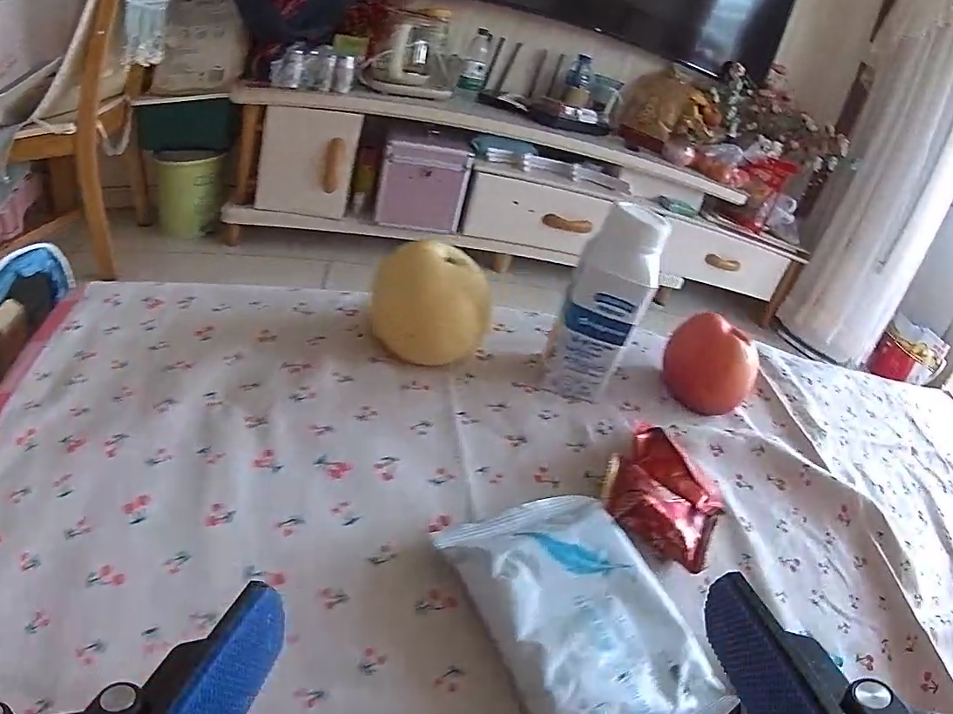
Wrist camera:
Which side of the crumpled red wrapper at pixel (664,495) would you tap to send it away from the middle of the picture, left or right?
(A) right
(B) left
(B) left
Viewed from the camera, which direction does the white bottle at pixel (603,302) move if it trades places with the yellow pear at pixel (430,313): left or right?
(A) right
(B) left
(B) left
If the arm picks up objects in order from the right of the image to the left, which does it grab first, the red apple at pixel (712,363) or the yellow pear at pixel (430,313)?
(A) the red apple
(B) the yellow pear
(A) the red apple
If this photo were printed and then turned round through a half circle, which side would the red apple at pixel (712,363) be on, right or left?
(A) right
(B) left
(B) left
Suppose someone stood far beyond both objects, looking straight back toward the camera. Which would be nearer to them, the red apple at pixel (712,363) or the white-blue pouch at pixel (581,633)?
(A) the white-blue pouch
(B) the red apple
(B) the red apple
